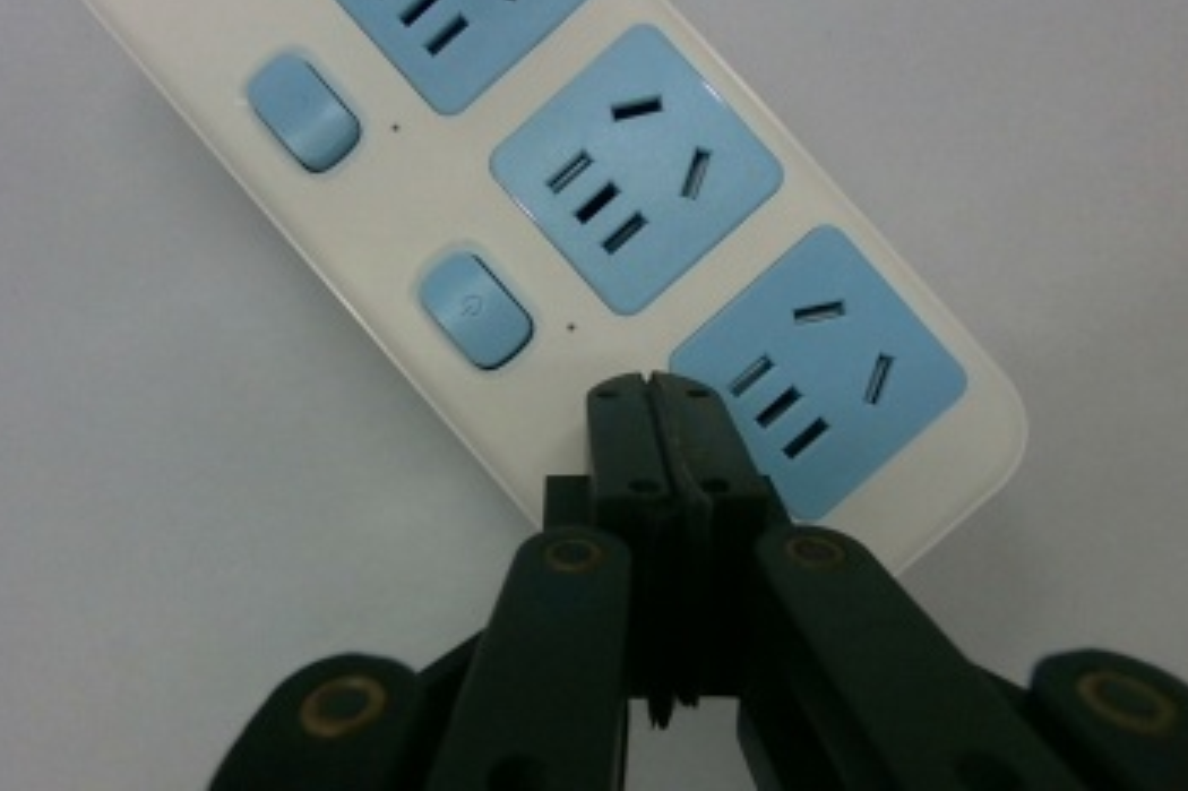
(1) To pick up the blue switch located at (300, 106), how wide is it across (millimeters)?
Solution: 11 millimeters
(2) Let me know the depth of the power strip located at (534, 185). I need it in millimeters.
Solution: 115 millimeters
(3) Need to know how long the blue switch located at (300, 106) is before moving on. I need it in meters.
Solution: 0.019 meters
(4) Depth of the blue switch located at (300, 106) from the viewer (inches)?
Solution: 4.6 inches
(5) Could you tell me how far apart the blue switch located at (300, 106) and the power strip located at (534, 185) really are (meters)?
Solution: 0.039 meters
